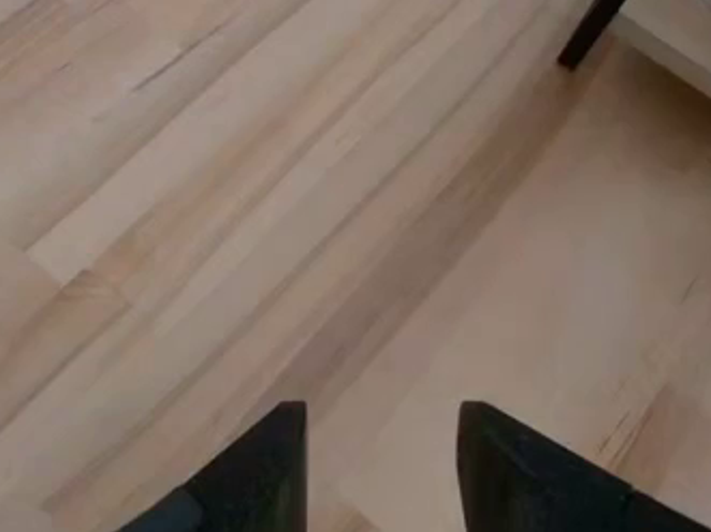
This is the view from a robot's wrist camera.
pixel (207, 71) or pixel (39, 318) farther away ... pixel (207, 71)
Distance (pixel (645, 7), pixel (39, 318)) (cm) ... 31.8
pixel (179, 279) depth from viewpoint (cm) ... 29.6
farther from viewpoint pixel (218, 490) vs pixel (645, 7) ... pixel (645, 7)
